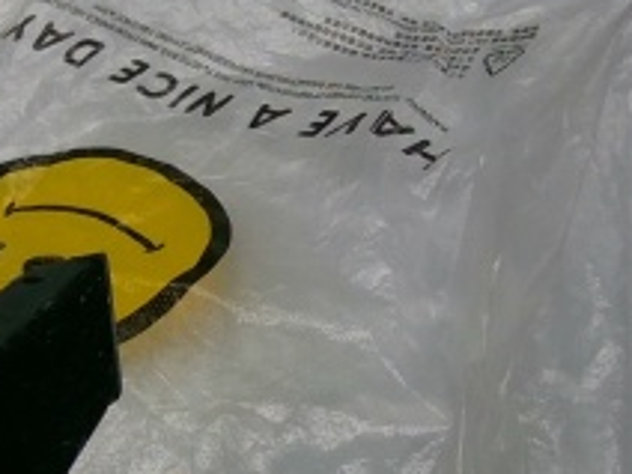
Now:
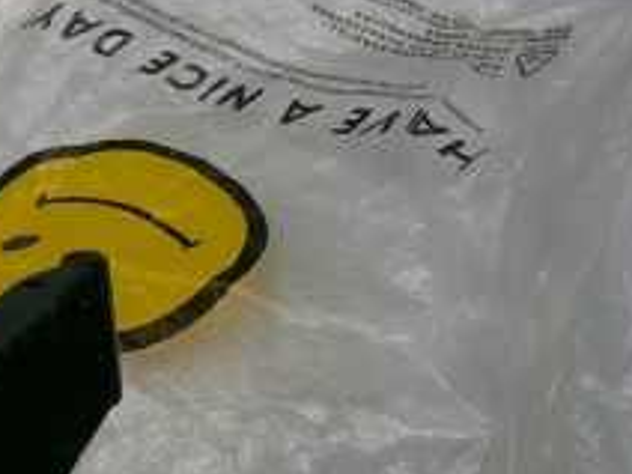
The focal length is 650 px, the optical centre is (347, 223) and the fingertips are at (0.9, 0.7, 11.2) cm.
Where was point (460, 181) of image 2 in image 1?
[424, 179]
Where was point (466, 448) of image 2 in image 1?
[422, 444]
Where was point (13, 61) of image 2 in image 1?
out of view
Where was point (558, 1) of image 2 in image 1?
[527, 1]
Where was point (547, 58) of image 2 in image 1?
[513, 57]
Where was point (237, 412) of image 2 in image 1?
[194, 413]
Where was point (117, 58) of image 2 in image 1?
[88, 67]
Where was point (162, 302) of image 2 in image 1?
[122, 305]
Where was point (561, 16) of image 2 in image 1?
[529, 16]
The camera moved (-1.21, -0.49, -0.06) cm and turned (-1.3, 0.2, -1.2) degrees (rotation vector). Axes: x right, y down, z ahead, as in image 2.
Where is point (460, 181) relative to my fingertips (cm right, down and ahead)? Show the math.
In image 1: (424, 179)
Lens distortion: small
Without the rotation = (424, 179) rotated by (1.3, -0.2, 1.2) degrees = (423, 166)
Parallax in x = 423 - 460 = -37 px
Pixels from centre = 423 - 347 = 76 px
Depth = (focal length * move right - pixels from centre * move ahead) / parallax = (650 * (-1.21) - 76 * (-0.06)) / (-37) = (-786.5 - (-4.56)) / (-37) = -781.94 / (-37) = 21.1 cm
Right of the camera = (x - centre x) * depth / focal length = (460 - 347) * 21.1 / 650 = 3.7 cm
Down from the camera = (y - centre y) * depth / focal length = (181 - 223) * 21.1 / 650 = -1.4 cm
Offset = (right, down, depth) - fingertips = (3.7, -1.4, 21.1) - (0.9, 0.7, 11.2) = (2.8, -2.1, 9.9) cm
Between the fingers? no
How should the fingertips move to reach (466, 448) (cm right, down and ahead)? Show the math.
In image 1: (422, 444)
Lens distortion: small
Without the rotation = (422, 444) rotated by (1.3, -0.2, 1.2) degrees = (415, 429)
Parallax in x = 415 - 466 = -51 px
Pixels from centre = 415 - 347 = 68 px
Depth = (focal length * move right - pixels from centre * move ahead) / parallax = (650 * (-1.21) - 68 * (-0.06)) / (-51) = (-786.5 - (-4.08)) / (-51) = -782.42 / (-51) = 15.3 cm
Right of the camera = (x - centre x) * depth / focal length = (466 - 347) * 15.3 / 650 = 2.8 cm
Down from the camera = (y - centre y) * depth / focal length = (448 - 223) * 15.3 / 650 = 5.3 cm
Offset = (right, down, depth) - fingertips = (2.8, 5.3, 15.3) - (0.9, 0.7, 11.2) = (1.9, 4.6, 4.1) cm
Between the fingers? no
